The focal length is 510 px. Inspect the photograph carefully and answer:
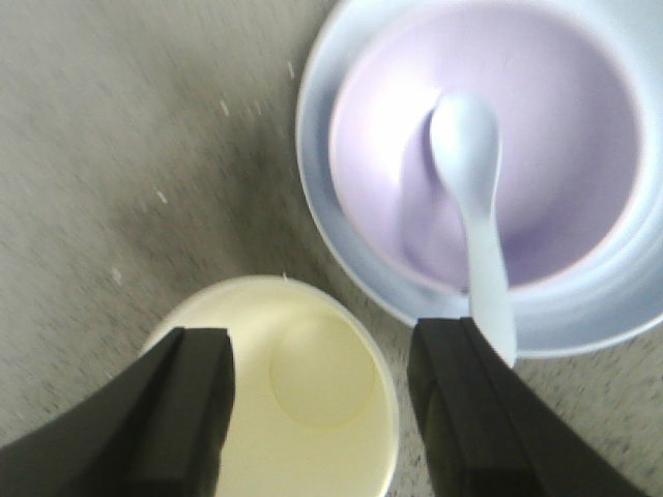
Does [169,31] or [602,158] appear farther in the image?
[169,31]

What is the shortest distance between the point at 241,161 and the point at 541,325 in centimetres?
19.2

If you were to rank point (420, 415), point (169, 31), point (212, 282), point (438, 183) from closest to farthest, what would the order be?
point (420, 415) < point (438, 183) < point (212, 282) < point (169, 31)

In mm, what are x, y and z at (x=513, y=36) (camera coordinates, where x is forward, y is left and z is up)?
(259, -98, 96)

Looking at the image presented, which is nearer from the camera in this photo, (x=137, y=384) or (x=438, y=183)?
(x=137, y=384)

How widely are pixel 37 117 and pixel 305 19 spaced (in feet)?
0.631

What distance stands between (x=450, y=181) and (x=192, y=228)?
157 mm

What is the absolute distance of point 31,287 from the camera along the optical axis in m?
0.331

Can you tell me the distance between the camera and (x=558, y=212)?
256 millimetres

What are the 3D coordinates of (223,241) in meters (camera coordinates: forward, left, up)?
(0.311, 0.058, -0.009)

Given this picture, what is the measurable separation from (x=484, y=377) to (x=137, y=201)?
280mm

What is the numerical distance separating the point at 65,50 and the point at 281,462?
303 mm

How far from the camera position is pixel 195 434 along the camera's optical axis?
0.078m

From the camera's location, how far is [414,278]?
9.33 inches

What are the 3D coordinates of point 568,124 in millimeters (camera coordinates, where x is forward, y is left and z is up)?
(264, -128, 53)

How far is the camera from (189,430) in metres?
0.079

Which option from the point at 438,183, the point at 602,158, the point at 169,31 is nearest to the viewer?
the point at 602,158

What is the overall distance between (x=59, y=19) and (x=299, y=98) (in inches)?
7.86

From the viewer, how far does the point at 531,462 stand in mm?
68

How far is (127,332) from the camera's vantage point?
314 mm

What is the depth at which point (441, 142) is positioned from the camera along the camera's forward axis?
11.02 inches

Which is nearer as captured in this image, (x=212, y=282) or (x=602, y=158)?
(x=602, y=158)

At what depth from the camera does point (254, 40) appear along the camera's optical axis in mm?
328
